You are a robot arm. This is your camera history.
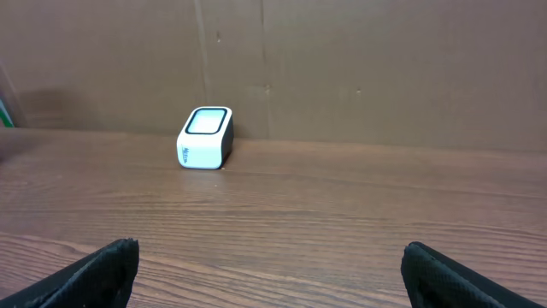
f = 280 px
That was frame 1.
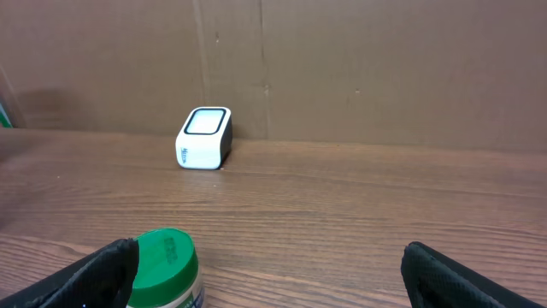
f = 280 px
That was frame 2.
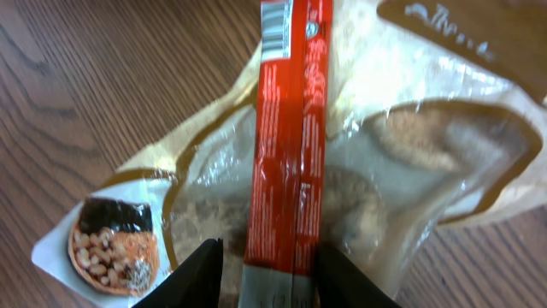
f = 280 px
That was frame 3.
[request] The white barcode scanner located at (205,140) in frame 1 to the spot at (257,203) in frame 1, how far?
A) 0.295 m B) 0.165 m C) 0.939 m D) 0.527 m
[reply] B
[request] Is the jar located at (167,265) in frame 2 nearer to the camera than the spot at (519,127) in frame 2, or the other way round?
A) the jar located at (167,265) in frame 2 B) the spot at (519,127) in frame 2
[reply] A
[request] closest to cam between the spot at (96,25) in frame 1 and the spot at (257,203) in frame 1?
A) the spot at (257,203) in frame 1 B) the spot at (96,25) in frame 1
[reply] A
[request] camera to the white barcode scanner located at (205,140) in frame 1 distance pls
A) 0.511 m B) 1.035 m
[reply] A
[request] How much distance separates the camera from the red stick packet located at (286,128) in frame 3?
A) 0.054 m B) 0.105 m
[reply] B
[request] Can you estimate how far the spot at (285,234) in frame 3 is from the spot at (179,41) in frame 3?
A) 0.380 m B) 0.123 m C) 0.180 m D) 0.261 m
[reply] B
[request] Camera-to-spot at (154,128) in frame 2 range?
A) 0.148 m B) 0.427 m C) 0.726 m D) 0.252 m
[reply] C
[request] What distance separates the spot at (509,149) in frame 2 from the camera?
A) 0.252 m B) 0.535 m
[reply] B
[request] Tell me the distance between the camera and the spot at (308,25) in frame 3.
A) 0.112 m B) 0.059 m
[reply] A
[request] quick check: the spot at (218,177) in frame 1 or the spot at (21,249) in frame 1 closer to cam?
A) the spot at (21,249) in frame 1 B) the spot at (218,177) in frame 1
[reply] A
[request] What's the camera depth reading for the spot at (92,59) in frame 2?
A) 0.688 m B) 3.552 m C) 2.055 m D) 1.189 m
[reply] A
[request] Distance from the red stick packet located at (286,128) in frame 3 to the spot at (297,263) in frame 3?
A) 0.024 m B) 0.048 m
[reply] B
